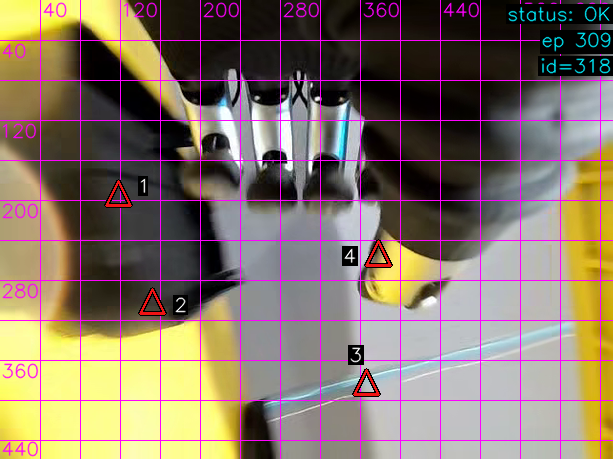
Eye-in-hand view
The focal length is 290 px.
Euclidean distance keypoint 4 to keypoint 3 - 30.4 inches
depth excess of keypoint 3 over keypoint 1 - 24.6 inches
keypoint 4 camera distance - 3.4 inches
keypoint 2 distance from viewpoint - 5.5 inches
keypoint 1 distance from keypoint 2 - 2.1 inches
